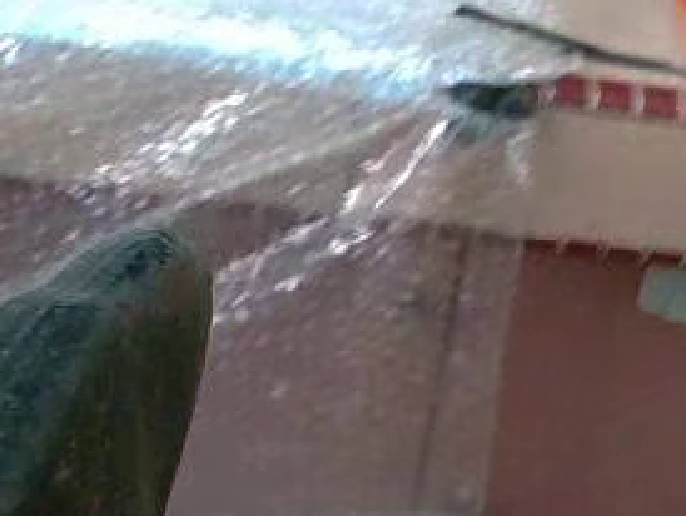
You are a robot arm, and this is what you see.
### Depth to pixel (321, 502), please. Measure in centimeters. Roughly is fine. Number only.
54

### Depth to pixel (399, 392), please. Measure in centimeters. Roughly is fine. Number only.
49

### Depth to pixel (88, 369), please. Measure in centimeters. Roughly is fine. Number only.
7

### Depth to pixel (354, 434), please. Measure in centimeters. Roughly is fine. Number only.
50

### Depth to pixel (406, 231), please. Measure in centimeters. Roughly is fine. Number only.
43

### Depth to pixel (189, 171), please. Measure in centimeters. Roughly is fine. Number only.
43

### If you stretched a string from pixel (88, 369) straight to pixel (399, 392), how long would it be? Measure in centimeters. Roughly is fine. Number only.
42

